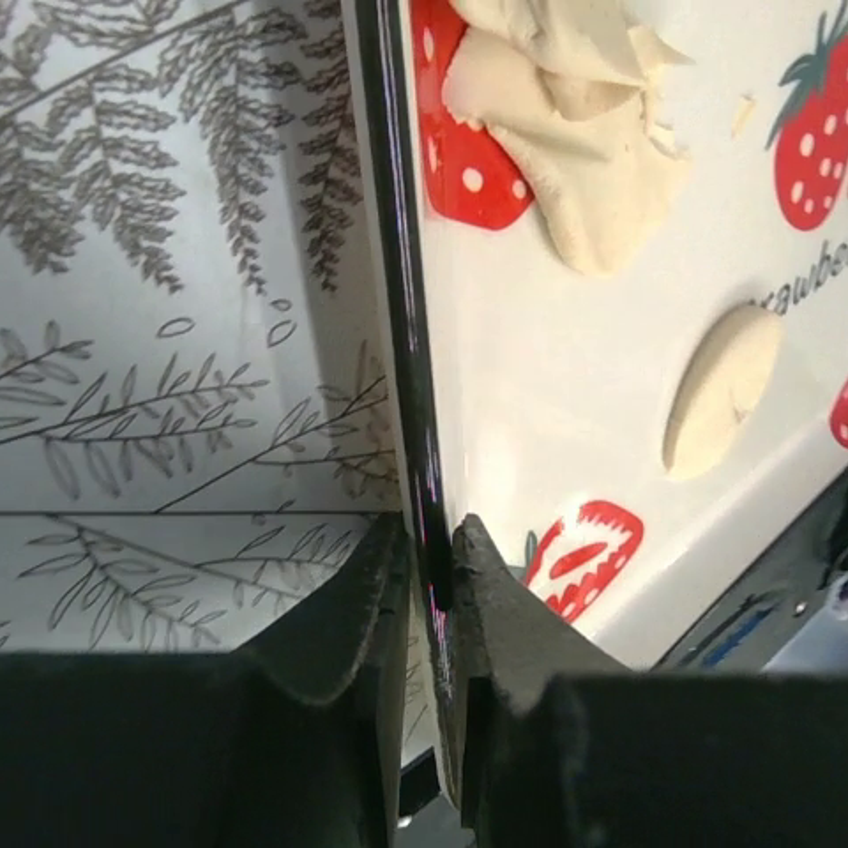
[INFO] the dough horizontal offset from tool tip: right: 2.6 centimeters
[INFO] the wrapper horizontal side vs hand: right
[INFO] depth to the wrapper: 21.1 centimeters
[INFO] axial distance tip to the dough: 4.1 centimeters
